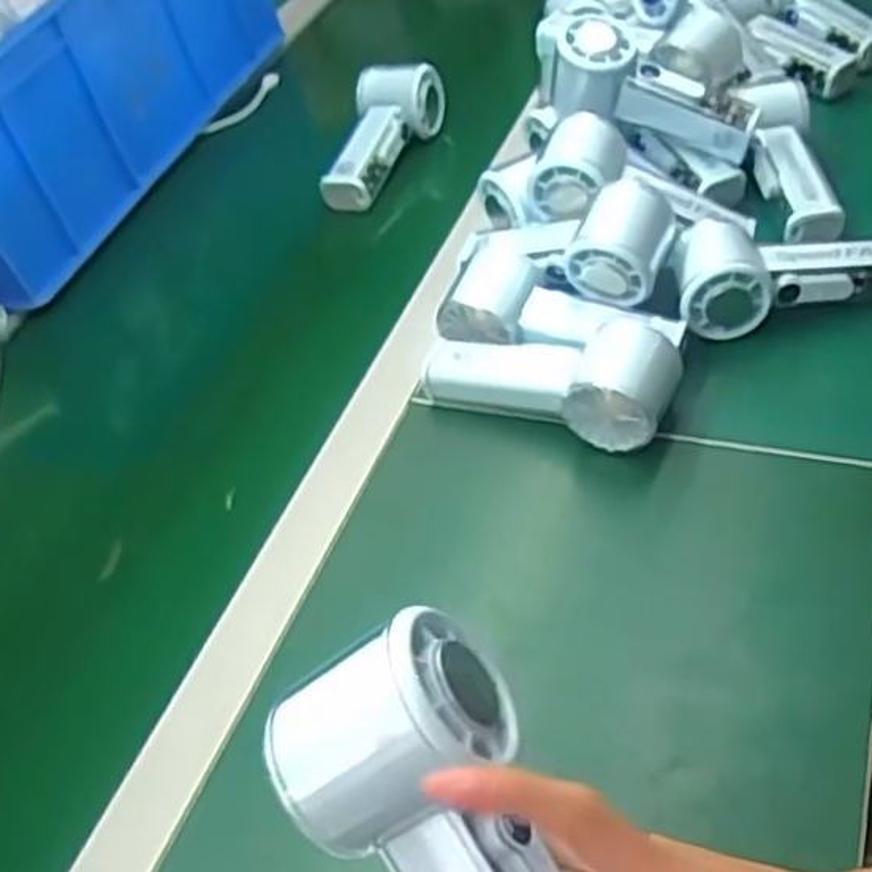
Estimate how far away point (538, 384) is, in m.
0.559
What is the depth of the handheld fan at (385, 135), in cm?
80.8
